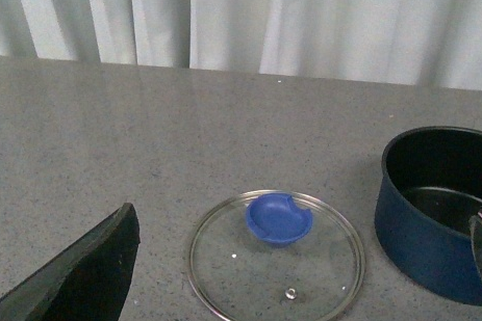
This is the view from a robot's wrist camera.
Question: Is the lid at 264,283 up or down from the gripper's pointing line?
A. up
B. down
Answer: B. down

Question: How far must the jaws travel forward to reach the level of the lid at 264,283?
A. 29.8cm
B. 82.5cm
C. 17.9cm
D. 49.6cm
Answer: C. 17.9cm

